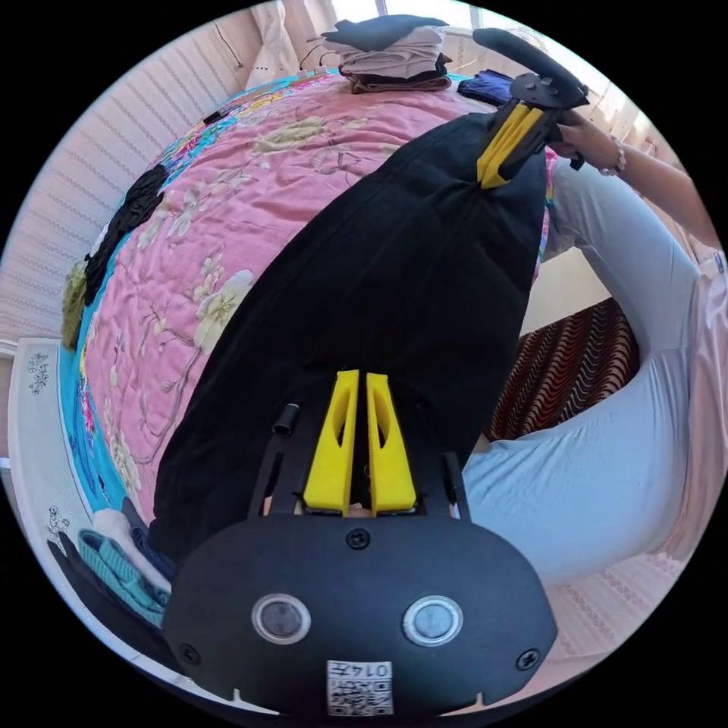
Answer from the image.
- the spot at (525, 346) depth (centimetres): 60.0
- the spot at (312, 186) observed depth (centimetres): 22.6
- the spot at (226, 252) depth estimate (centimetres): 22.5
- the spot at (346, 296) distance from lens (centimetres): 18.5
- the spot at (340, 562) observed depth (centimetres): 4.0
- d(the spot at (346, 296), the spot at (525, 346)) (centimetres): 68.7
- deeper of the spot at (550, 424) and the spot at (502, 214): spot at (550, 424)
